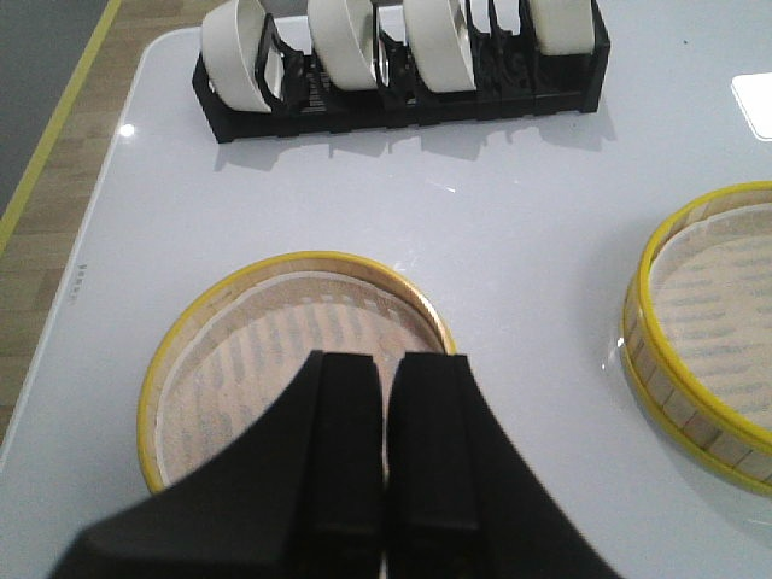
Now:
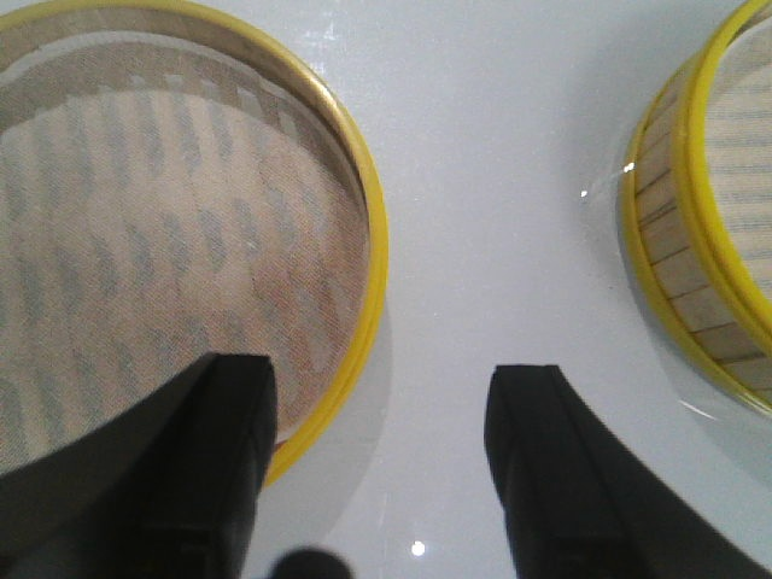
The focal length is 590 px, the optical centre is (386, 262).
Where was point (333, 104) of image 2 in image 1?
[420, 297]
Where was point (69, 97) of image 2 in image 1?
[268, 311]
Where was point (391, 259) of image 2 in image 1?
hidden
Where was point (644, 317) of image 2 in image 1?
[650, 426]
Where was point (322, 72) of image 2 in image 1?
[412, 280]
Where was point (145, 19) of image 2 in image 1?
[313, 264]
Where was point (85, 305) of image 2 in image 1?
hidden
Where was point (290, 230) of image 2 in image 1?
hidden
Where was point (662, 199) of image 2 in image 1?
[637, 339]
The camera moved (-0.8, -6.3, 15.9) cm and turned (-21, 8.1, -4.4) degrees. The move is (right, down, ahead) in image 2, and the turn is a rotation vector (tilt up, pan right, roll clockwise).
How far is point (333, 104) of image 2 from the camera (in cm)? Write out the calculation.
In image 1: (420, 297)
Lens distortion: small
Without the rotation = (420, 297) rotated by (21, -8.1, 4.4) degrees = (341, 74)
Disparity in y = 74 - 104 = -30 px
Pixels from centre = 74 - 262 = -188 px
Depth = (focal length * move down - pixels from centre * move ahead) / disparity = (590 * (-6.3) - (-188) * 15.9) / (-30) = (-3717 - (-2989.2)) / (-30) = -727.8 / (-30) = 24.3 cm
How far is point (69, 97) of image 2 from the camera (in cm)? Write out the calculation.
In image 1: (268, 311)
Lens distortion: small
Without the rotation = (268, 311) rotated by (21, -8.1, 4.4) degrees = (175, 74)
Disparity in x = 175 - 69 = 106 px
Pixels from centre = 175 - 386 = -211 px
Depth = (focal length * move right - pixels from centre * move ahead) / disparity = (590 * (-0.8) - (-211) * 15.9) / 106 = (-472 - (-3354.9)) / 106 = 2882.9 / 106 = 27.2 cm
